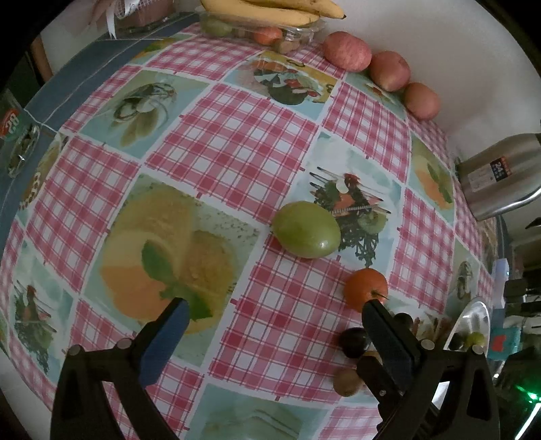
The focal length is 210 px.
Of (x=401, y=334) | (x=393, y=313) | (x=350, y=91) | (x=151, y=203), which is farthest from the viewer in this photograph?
(x=350, y=91)

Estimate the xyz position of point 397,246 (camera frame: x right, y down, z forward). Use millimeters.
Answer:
(130, 9, 190)

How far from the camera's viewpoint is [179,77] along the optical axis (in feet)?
0.563

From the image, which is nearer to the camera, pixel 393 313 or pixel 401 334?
pixel 401 334

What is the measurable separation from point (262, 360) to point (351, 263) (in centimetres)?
11.1

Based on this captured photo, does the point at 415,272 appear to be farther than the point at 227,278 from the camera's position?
Yes

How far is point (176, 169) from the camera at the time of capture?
0.154 metres

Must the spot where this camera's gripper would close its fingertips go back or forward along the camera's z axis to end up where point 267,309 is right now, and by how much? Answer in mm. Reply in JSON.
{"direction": "forward", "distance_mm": 20}

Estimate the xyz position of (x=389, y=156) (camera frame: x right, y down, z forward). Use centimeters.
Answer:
(14.3, -10.1, 21.4)

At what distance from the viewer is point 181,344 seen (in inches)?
5.08

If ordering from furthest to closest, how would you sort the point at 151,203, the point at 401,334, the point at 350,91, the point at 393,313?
1. the point at 350,91
2. the point at 393,313
3. the point at 151,203
4. the point at 401,334

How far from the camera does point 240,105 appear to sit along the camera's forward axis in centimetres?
18.0

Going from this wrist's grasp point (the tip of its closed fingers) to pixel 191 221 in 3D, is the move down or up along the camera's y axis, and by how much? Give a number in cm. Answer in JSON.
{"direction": "up", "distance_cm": 4.8}

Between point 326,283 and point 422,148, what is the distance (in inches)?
10.72

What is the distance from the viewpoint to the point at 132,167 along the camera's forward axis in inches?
5.66

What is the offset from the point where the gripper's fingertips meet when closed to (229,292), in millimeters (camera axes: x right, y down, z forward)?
(-33, 5, 16)

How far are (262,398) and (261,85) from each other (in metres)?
0.312

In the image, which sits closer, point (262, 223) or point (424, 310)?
point (262, 223)

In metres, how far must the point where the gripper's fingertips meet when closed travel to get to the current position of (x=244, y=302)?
0.030

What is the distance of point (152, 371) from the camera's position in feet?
0.195

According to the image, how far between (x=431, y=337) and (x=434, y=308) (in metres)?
0.039

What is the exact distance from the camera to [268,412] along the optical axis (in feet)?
0.427

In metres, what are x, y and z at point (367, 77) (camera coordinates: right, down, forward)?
(0.166, -0.287, 0.259)

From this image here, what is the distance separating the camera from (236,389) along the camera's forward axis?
13.0 cm

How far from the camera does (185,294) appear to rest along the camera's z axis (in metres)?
0.138

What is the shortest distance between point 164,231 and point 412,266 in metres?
0.245
